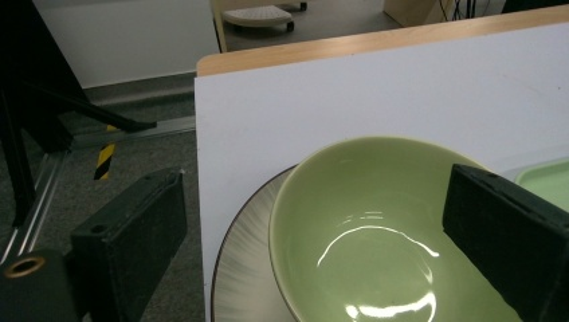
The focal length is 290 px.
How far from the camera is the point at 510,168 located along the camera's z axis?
0.237 metres

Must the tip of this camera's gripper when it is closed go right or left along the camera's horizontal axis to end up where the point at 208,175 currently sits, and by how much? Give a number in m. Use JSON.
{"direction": "left", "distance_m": 0.072}

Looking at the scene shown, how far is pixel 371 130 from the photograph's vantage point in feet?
0.891

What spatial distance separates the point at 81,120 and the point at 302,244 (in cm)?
137.0

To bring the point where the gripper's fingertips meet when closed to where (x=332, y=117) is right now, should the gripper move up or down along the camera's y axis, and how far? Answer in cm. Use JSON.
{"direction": "up", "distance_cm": 4.9}

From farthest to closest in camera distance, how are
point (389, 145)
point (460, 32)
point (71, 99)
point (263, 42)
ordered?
point (263, 42)
point (71, 99)
point (460, 32)
point (389, 145)

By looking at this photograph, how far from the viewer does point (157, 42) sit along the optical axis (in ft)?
3.943

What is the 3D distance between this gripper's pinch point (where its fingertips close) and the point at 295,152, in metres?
0.143

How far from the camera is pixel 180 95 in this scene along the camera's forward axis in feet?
4.258

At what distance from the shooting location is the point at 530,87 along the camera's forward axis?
0.314 meters

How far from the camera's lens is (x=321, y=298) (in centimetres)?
16.4

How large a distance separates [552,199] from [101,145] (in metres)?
1.273

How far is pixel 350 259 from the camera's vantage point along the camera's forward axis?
0.590 feet

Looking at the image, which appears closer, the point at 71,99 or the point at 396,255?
the point at 396,255

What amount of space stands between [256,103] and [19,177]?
963 millimetres

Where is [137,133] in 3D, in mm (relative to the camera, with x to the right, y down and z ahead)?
(-581, -107, 1154)

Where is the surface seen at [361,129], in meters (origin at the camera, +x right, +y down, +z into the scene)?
(0.074, -0.029, 0.274)

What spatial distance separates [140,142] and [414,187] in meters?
1.136

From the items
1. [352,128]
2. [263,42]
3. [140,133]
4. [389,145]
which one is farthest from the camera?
[263,42]

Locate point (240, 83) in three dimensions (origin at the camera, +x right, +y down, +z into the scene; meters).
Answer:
(-0.048, -0.087, 0.331)

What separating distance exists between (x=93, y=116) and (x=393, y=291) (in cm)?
120.0

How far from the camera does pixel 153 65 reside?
1262 mm

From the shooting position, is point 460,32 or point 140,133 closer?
point 460,32

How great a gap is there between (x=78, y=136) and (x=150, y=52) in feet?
1.462

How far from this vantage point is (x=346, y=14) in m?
1.865

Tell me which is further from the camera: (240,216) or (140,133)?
(140,133)

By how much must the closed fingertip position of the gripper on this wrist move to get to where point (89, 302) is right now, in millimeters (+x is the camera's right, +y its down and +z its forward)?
(-51, 23, -53)
